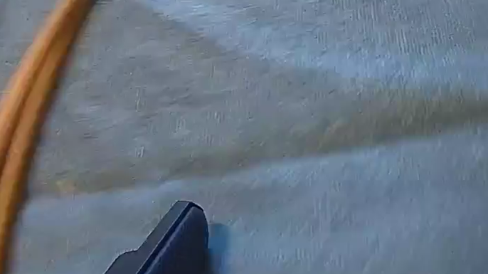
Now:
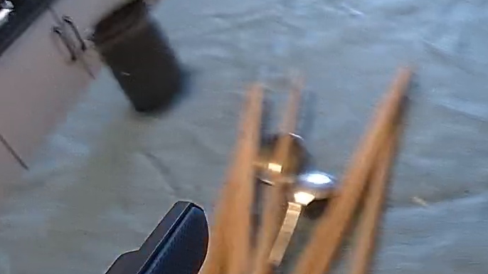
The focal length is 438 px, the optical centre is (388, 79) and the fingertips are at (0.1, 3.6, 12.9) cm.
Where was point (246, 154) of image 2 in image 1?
out of view
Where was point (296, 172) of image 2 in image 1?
out of view
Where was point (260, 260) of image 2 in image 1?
out of view
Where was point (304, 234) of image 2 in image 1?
out of view
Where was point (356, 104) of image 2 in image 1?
[40, 5]
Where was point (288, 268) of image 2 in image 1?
out of view
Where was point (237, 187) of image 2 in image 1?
out of view
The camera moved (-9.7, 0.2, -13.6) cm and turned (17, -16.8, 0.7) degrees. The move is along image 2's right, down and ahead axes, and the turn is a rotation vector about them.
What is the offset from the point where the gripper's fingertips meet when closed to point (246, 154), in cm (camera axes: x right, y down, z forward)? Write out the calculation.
Match in image 1: out of view, so can't triangulate
Estimated depth ≈ 33.0 cm
Right of the camera ≈ -11.2 cm
Down from the camera ≈ 5.9 cm
From the fingertips = (right, down, depth) - fingertips = (-11.2, 5.9, 33.0) - (0.1, 3.6, 12.9) = (-11.3, 2.3, 20.1) cm
Would the fingertips close on that exact spot? no
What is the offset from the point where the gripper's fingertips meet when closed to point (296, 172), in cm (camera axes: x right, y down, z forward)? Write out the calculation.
Match in image 1: out of view, so can't triangulate
Estimated depth ≈ 31.2 cm
Right of the camera ≈ -6.7 cm
Down from the camera ≈ 6.9 cm
From the fingertips = (right, down, depth) - fingertips = (-6.7, 6.9, 31.2) - (0.1, 3.6, 12.9) = (-6.8, 3.3, 18.3) cm
Would the fingertips close on that exact spot? no
